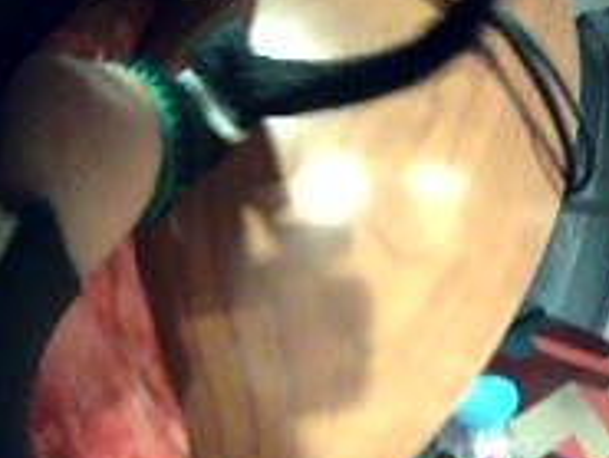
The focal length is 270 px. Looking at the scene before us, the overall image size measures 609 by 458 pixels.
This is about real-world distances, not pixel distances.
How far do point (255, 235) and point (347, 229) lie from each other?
0.019m

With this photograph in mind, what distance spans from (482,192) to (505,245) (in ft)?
0.064

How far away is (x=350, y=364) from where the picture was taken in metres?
0.059

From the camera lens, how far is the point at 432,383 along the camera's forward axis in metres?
0.066

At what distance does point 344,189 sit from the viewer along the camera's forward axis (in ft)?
0.188

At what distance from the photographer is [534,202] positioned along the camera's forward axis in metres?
0.067

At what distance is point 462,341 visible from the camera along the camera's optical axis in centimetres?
6.6

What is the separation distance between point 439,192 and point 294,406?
0.065 metres

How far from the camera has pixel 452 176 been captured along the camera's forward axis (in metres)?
0.061

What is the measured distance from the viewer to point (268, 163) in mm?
54

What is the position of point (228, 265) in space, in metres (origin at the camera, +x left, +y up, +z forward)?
(0.015, -0.007, 0.053)

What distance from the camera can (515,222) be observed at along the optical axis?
0.218ft

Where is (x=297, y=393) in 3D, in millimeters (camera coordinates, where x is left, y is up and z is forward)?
(4, -39, 58)

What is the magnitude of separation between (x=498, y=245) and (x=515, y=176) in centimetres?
2.4

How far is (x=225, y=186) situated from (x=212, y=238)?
0.010 metres

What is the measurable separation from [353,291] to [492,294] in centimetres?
4.7

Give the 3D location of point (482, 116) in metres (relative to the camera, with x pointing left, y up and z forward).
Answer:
(-0.048, 0.035, 0.063)

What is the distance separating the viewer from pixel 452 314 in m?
0.065
